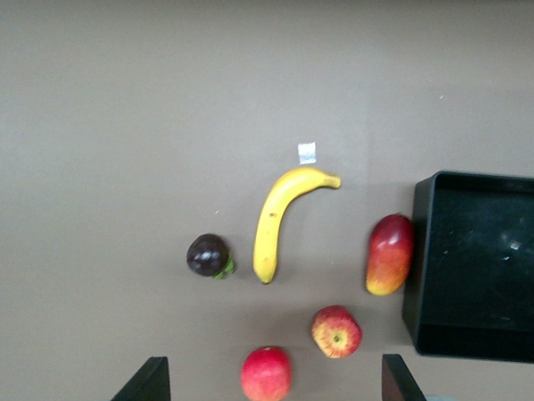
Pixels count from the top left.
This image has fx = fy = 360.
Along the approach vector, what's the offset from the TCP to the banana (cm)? 35.3 cm
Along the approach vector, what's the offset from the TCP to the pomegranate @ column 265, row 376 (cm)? 32.8 cm
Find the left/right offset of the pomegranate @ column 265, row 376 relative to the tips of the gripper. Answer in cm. left by 4.0 cm
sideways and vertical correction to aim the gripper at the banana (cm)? right by 1.0 cm, up by 9.7 cm
